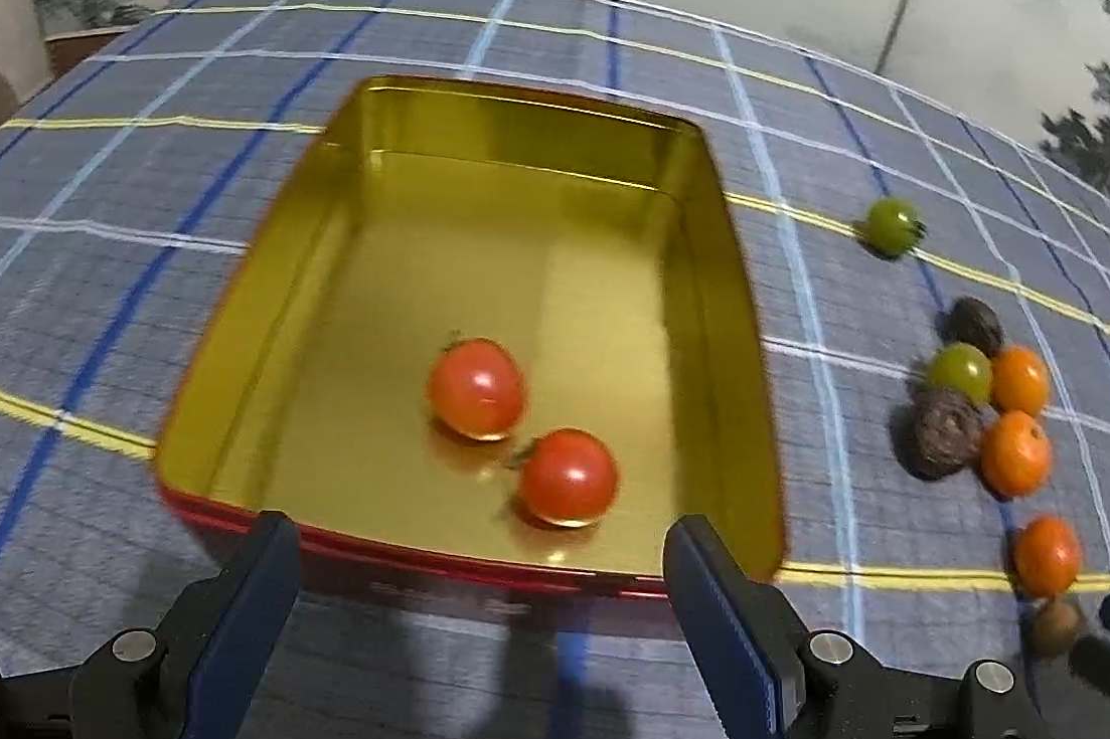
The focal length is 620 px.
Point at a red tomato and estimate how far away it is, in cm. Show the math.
Location: (474, 386)
Endpoints: (437, 360), (519, 418)
Span in pixels = √((519 - 437)² + (418 - 360)²) = 100 px
Actual span ≈ 3.4 cm
Depth = focal length · actual span / span in pixels = 620 · 3.4 / 100 = 21.1 cm
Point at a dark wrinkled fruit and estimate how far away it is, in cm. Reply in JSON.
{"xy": [949, 427], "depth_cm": 20.7}
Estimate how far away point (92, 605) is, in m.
0.16
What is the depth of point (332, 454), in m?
0.21
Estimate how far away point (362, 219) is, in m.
0.29
